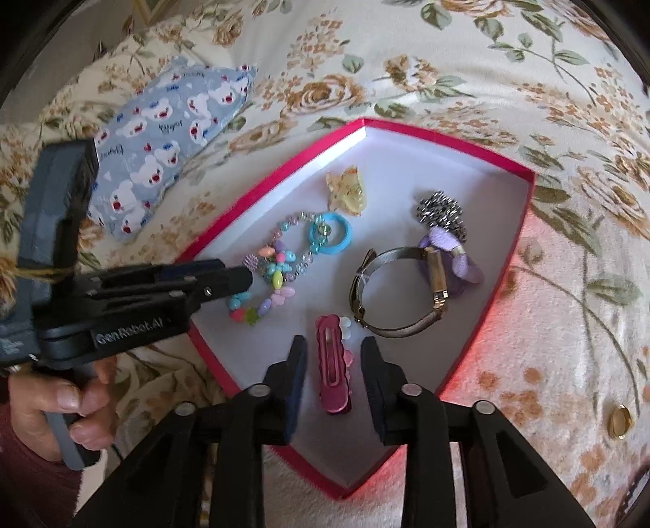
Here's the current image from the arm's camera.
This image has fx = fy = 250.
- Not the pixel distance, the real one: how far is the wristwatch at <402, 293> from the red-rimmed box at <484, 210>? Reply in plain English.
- Straight line: 4.3 inches.
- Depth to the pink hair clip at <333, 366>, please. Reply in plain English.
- Close to 5.1 inches.
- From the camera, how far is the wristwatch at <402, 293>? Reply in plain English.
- Roughly 6.1 inches.
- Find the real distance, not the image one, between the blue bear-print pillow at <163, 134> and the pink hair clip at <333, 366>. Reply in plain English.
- Best guess: 22.4 inches.
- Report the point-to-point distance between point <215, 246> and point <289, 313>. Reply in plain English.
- 4.2 inches or so.
